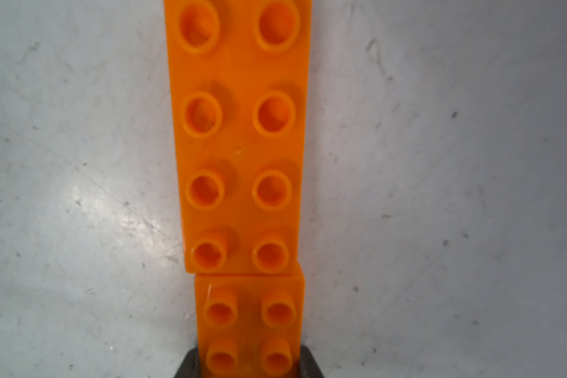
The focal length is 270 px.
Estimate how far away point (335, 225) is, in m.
0.08
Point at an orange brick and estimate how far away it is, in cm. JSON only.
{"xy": [237, 32], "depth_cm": 5.8}
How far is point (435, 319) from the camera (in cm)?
9.0
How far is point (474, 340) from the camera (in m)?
0.09
